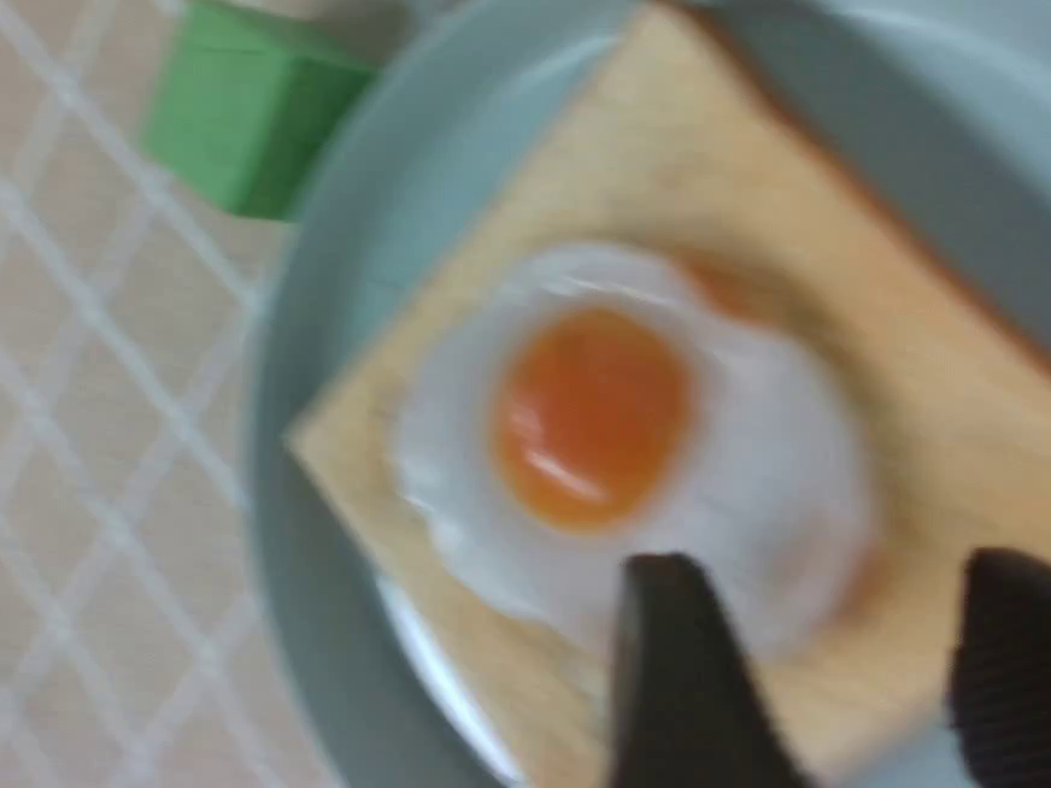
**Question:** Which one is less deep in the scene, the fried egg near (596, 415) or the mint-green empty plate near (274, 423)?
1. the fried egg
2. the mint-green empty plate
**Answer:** 1

